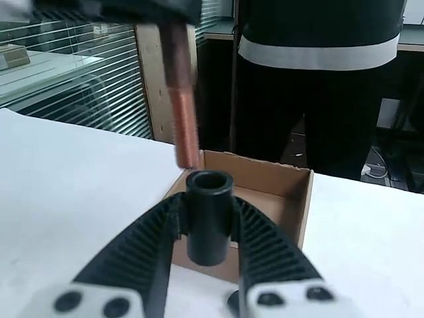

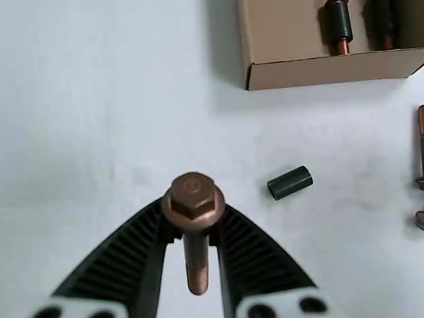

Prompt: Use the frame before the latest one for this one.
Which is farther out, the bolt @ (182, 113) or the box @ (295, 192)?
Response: The box.

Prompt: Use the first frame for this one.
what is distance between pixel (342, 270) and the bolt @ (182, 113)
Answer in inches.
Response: Approximately 11.0 inches.

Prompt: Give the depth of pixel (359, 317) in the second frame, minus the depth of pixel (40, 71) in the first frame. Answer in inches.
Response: -25.4 inches.

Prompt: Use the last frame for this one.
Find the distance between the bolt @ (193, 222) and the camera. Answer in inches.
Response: Approximately 4.4 inches.

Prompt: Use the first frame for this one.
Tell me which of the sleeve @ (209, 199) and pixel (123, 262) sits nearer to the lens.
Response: Pixel (123, 262).

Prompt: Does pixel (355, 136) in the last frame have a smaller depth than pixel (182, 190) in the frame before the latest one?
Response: Yep.

